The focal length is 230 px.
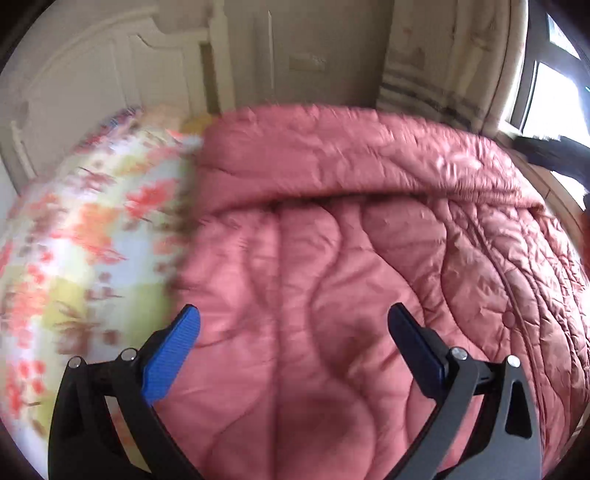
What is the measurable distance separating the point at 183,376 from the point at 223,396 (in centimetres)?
2.6

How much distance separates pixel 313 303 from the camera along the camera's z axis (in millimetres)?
132

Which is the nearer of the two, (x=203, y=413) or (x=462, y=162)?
(x=203, y=413)

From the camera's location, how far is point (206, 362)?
0.347 ft

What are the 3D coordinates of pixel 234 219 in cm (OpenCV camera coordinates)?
(-4.4, -1.8, 16.4)

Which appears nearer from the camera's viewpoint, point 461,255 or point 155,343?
point 155,343

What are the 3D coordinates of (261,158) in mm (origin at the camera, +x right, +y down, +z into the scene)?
(-28, -71, 182)

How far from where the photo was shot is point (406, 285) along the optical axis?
13.9cm

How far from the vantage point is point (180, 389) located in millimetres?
94

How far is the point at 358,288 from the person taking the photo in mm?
139

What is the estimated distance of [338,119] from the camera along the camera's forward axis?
22.5cm

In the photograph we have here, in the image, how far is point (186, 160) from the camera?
0.945 feet

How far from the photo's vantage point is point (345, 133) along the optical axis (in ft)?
0.67

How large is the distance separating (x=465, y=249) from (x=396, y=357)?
0.12 meters

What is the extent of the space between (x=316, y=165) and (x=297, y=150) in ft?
0.09

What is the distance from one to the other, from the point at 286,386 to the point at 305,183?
13.4cm

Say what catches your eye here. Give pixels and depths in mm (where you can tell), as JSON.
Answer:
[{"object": "pink quilted garment", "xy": [332, 288], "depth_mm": 139}, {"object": "white headboard", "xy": [110, 74]}, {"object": "bed", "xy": [74, 240]}]
